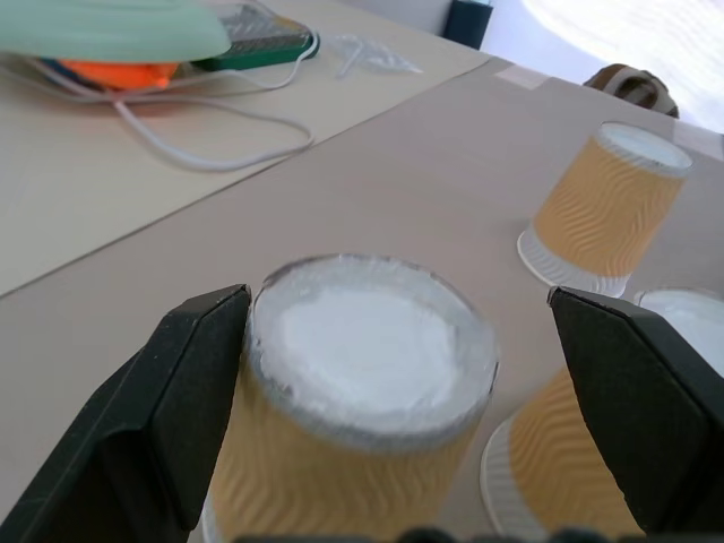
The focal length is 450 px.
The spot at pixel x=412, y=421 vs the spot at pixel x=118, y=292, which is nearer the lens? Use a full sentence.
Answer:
Of the spot at pixel x=412, y=421 and the spot at pixel x=118, y=292, the shallower in depth is the spot at pixel x=412, y=421.
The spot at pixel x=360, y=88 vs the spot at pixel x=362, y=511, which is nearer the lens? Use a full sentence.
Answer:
Of the spot at pixel x=360, y=88 and the spot at pixel x=362, y=511, the shallower in depth is the spot at pixel x=362, y=511.
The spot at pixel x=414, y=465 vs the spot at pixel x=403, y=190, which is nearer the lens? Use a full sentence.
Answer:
Of the spot at pixel x=414, y=465 and the spot at pixel x=403, y=190, the shallower in depth is the spot at pixel x=414, y=465.
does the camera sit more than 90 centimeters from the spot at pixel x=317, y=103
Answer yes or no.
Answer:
no
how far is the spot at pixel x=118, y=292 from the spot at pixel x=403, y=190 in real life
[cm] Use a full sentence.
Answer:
Taking depth into account, the spot at pixel x=403, y=190 and the spot at pixel x=118, y=292 are 19 centimeters apart.
